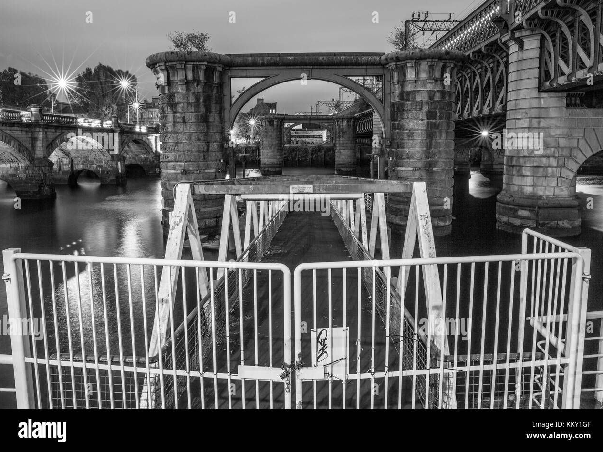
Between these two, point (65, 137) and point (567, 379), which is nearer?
point (567, 379)

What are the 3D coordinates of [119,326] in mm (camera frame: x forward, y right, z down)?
(4420, -1617, 892)

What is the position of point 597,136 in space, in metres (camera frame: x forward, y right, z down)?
(17.00, 10.19, -3.09)

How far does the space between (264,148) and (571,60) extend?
52.2 m

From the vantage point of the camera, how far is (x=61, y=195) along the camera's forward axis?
130ft

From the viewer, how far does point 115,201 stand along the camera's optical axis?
36736mm

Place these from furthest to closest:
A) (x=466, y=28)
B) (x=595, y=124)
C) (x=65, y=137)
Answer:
1. (x=65, y=137)
2. (x=466, y=28)
3. (x=595, y=124)

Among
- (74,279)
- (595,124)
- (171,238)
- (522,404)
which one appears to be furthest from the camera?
(595,124)

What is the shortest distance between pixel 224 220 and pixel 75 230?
17455mm

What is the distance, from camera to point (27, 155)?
34.3 m

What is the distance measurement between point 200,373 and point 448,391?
2.40 m

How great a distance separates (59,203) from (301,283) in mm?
28934

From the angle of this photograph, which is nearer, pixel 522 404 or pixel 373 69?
pixel 522 404

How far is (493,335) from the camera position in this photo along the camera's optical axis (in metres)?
9.45

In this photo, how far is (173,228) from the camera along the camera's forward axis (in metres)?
6.19

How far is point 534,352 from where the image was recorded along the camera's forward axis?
183 inches

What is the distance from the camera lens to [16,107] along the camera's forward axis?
2943 inches

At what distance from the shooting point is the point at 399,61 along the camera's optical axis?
1849 cm

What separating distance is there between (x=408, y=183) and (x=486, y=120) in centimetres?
2682

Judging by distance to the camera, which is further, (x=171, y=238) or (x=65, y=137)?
(x=65, y=137)

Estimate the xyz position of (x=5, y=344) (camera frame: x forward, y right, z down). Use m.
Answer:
(9.60, -5.72, 2.30)
